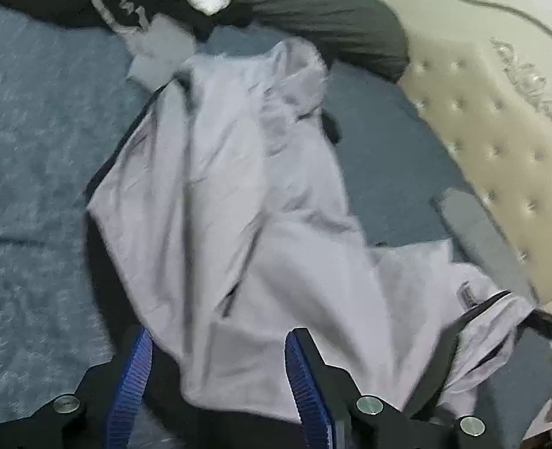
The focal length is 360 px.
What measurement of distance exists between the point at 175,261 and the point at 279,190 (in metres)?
0.156

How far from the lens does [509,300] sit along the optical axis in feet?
1.052

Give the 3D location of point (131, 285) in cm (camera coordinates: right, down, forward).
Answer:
(-10.7, 4.6, 25.3)

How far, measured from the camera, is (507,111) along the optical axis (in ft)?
2.919

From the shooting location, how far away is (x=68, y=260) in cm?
23.7

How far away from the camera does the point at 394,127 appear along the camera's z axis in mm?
934

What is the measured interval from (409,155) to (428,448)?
885 mm

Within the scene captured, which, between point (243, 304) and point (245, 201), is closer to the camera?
point (243, 304)

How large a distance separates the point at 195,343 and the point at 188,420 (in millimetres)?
57

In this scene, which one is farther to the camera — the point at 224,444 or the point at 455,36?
the point at 455,36

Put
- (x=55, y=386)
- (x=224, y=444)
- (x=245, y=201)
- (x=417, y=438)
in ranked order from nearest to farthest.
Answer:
(x=417, y=438)
(x=55, y=386)
(x=224, y=444)
(x=245, y=201)

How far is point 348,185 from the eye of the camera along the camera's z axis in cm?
58.4

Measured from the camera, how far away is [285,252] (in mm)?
253

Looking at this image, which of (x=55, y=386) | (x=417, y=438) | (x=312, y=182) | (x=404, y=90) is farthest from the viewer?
(x=404, y=90)

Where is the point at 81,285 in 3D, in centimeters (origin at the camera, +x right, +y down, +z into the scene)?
(-14.1, 4.5, 23.4)

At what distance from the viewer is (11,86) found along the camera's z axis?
28.5 cm

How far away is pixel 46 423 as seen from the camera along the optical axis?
0.057 m

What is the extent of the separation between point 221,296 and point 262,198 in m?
0.089

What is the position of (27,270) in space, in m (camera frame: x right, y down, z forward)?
(-0.175, 0.032, 0.211)

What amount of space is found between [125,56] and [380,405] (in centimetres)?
50.8

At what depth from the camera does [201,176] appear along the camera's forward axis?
0.274m
